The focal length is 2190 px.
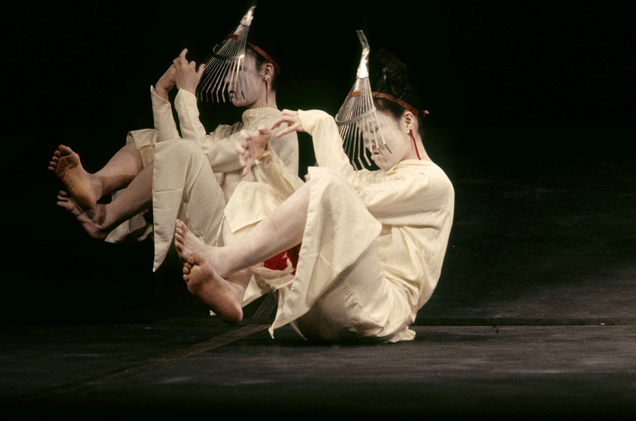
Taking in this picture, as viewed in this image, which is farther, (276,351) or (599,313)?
(599,313)

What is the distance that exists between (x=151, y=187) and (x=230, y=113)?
92.1 inches

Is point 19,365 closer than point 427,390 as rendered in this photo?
No

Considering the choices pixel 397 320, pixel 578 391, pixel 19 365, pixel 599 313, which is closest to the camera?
pixel 578 391

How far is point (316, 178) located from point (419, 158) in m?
0.70

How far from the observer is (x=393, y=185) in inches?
196

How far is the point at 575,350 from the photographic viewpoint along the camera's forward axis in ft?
15.1

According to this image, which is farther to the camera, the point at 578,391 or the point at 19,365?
the point at 19,365

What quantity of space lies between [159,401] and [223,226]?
143cm

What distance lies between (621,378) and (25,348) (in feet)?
4.96

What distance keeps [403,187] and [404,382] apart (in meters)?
1.27

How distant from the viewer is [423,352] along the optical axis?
182 inches

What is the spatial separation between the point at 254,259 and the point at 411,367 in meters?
0.60

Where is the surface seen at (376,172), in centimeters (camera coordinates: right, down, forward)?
(14, -9, 538)

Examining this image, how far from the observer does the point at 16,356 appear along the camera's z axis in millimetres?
4498

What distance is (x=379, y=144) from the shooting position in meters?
5.24

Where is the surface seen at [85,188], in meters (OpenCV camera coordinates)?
(-0.66, -0.06, 6.19)

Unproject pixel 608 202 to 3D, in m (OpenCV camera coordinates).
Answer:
(0.99, -0.03, 7.50)

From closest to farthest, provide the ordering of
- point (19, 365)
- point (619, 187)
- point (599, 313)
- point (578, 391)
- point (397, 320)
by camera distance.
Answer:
point (578, 391) → point (19, 365) → point (397, 320) → point (599, 313) → point (619, 187)

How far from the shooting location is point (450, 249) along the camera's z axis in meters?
7.00

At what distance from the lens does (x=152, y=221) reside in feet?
22.4

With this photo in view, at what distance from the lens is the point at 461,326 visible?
5.74m

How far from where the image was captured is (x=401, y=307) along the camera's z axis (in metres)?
5.02
